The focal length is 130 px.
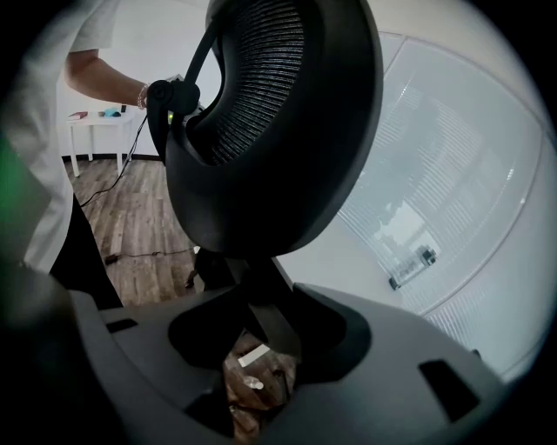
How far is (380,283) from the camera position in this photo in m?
0.491

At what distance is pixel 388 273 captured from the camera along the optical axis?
1.762 feet

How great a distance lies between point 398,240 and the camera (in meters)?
0.525

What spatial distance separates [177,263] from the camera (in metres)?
0.933

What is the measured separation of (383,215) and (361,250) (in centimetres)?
21.8

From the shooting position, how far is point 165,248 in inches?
37.88

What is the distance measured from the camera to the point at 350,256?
1.815 feet

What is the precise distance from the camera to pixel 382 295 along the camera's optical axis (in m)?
0.441

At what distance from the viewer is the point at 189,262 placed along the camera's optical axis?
1.002 metres

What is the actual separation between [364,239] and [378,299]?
1.080 feet

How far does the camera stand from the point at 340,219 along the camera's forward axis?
75.9 cm

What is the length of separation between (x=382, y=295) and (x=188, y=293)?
1228mm

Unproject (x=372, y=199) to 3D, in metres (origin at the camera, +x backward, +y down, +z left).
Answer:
(-0.613, -0.119, -0.524)

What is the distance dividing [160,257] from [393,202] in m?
1.657

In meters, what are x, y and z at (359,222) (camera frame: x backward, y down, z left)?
(-0.672, 0.009, -0.469)

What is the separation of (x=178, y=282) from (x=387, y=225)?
56.82 inches

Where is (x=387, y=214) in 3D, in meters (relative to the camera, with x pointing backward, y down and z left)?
(-0.561, -0.037, -0.578)
